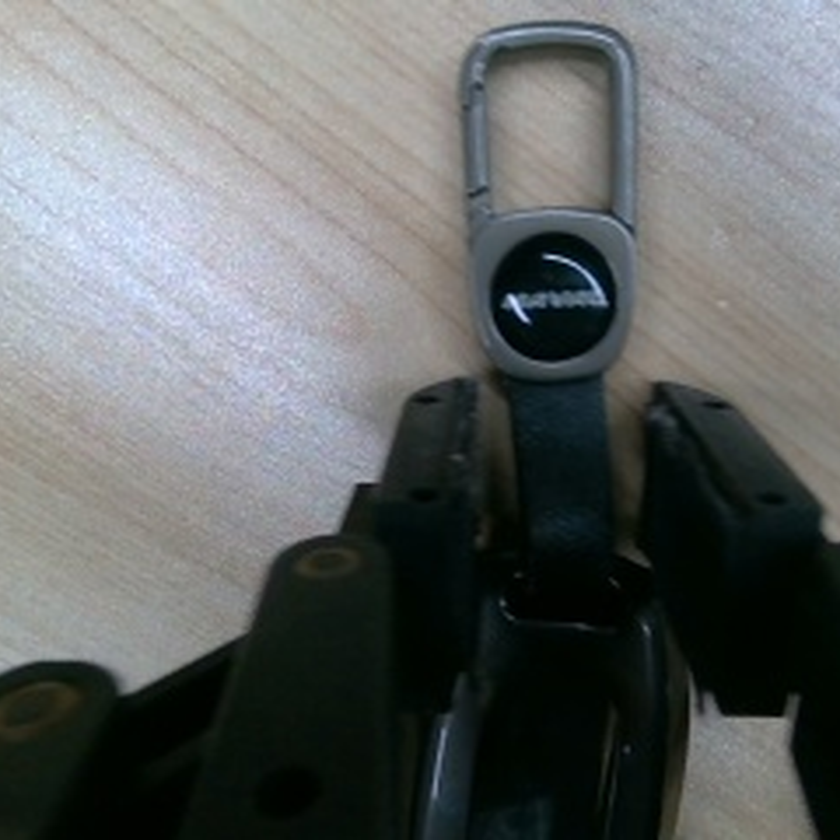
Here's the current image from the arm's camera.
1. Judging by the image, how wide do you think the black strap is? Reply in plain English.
A grasp on the black strap requires a jaw opening of about 1.0 centimetres.
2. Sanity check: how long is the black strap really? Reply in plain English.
The longest side of the black strap is approximately 2.7 centimetres.
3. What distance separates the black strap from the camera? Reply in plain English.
The camera's distance to the black strap comes out to 8.7 centimetres.
